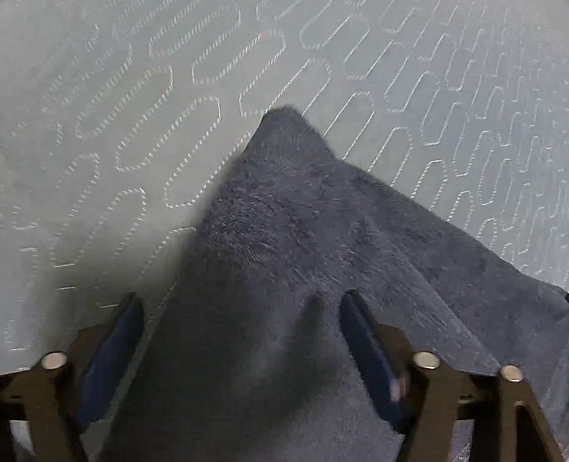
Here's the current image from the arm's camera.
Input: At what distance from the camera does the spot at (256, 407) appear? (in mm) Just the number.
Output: 154
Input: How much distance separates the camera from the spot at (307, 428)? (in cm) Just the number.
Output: 15.5
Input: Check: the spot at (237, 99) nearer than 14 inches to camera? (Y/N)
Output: Y
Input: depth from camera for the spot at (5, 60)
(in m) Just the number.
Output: 0.130
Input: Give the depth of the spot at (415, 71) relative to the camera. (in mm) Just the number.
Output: 200
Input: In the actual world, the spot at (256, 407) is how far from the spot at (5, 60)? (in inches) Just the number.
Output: 11.0
